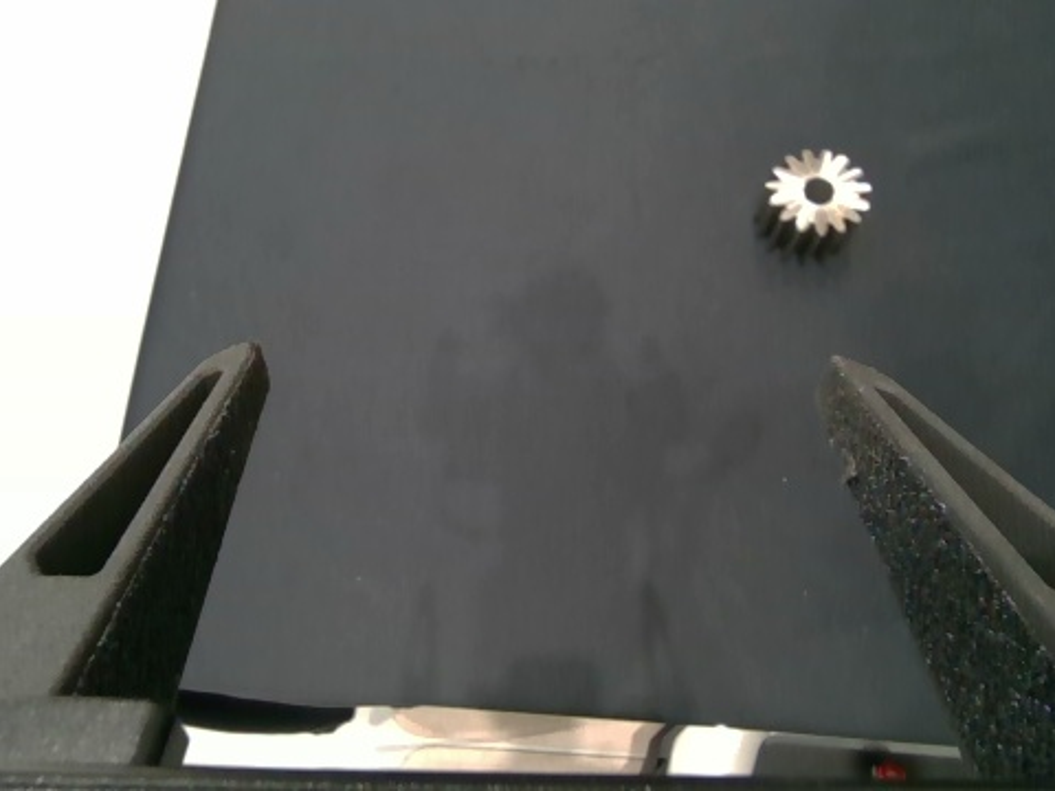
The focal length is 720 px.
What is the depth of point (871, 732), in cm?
31.7
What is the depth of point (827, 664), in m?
0.326
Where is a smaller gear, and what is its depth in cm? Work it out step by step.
Location: (814, 201)
Endpoints: (767, 187), (861, 218)
Size in pixels = sqrt((861 - 767)**2 + (218 - 187)**2) = 99 px
Actual size ~ 4.9 cm
Depth = focal length * actual size / size in pixels = 720 * 4.9 / 99 = 35.6 cm
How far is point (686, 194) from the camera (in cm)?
40.7
